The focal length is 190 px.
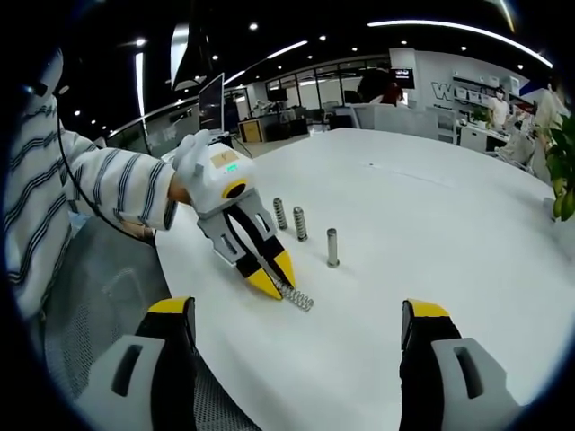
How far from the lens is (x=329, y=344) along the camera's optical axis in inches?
6.46

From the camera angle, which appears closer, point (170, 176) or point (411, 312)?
point (411, 312)

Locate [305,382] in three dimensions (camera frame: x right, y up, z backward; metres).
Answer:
(0.010, -0.157, -0.133)

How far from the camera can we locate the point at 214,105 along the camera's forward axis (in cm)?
60.8

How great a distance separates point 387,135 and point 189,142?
3.370 ft

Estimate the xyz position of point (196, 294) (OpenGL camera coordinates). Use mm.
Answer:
(-148, -113, -243)

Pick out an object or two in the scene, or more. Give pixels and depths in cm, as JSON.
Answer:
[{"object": "spring", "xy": [295, 296], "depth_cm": 22.1}, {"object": "bare pin", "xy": [333, 247], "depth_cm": 23.2}]

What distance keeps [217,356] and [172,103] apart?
677.8 centimetres

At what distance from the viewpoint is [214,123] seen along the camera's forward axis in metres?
0.653

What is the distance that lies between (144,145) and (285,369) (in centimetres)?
657.2

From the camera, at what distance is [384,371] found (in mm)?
124

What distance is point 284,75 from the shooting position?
501.7 centimetres

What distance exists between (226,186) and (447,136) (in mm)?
3128

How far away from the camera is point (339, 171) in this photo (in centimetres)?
52.2

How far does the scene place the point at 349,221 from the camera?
328 millimetres

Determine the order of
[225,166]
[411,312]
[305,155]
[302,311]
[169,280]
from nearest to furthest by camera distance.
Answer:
[411,312], [225,166], [302,311], [169,280], [305,155]

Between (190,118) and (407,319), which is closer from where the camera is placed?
(407,319)

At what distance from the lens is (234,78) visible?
4.765m
